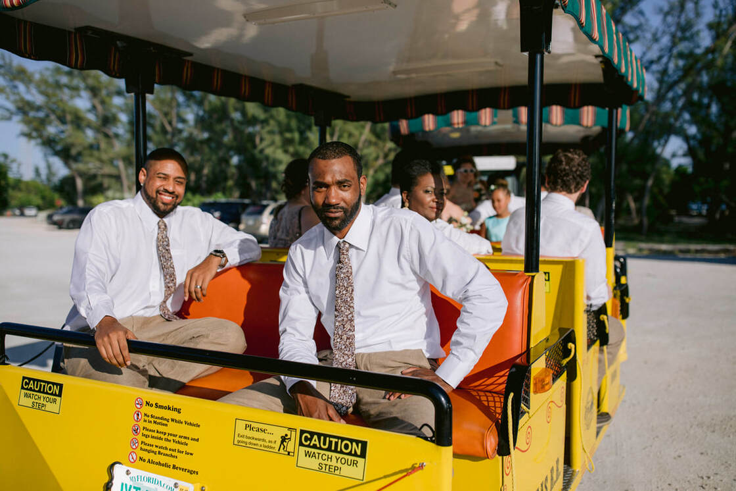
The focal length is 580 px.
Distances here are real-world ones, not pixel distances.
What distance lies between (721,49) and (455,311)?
25812 mm

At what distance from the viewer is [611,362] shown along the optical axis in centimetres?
417

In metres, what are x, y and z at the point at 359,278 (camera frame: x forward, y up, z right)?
(2.58, -0.15, -0.04)

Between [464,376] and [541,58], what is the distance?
1.59 m

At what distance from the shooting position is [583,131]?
8109 millimetres

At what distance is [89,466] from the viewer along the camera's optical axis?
2215 mm

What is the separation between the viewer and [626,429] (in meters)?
4.39

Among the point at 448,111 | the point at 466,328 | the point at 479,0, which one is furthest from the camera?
the point at 448,111

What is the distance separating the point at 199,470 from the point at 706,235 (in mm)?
30734

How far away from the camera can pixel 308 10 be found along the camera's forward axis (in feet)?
10.6

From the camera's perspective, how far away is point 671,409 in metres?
4.75

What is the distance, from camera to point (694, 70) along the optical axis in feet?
78.1

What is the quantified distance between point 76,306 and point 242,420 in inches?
60.2

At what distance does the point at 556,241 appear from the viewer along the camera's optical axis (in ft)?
12.0

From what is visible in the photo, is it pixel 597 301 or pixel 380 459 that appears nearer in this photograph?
pixel 380 459

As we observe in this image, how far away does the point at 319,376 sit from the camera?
1.81m

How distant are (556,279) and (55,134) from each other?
158ft

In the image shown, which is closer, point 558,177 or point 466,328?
point 466,328

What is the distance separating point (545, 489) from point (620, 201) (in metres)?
34.3

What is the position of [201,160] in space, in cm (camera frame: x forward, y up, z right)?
(4000, 587, -1159)

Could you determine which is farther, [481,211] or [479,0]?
[481,211]

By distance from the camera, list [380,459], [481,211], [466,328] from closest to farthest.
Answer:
[380,459]
[466,328]
[481,211]

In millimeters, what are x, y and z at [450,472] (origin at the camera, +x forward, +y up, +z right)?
(1703, -670, 244)
